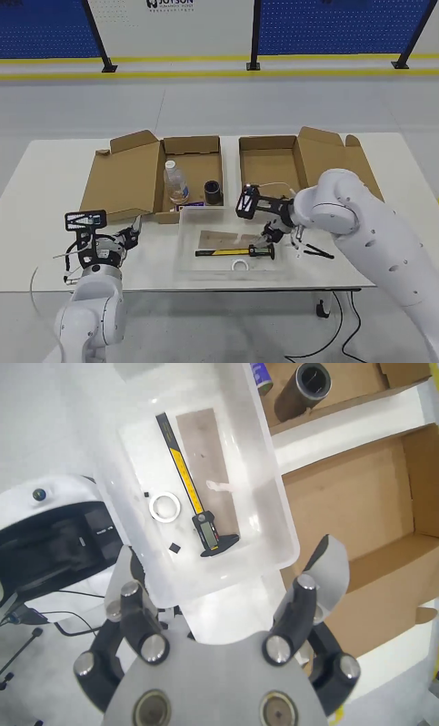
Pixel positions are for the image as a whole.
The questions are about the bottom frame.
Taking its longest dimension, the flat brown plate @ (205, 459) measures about 19.8cm.
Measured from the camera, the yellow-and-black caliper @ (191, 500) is 26.6cm away.
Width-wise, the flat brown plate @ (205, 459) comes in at 5.7cm.
